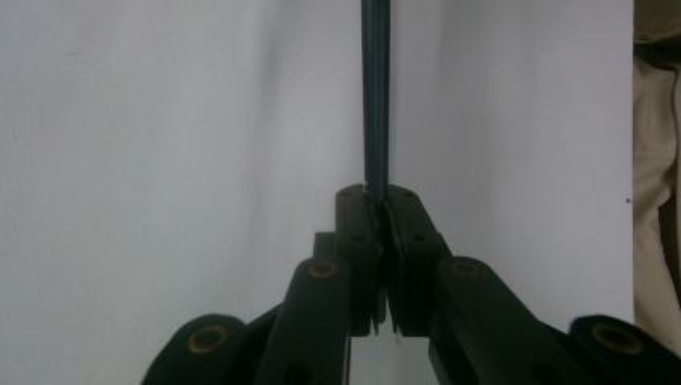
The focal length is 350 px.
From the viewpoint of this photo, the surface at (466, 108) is 165 mm away.
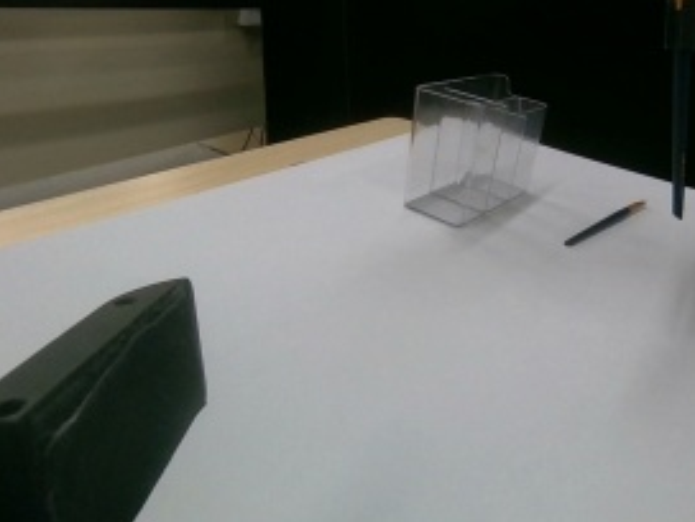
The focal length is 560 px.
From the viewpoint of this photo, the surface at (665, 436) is 254 mm away.
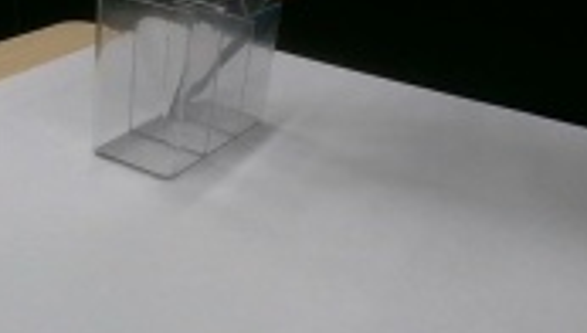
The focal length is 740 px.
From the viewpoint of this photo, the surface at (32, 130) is 454 mm away.
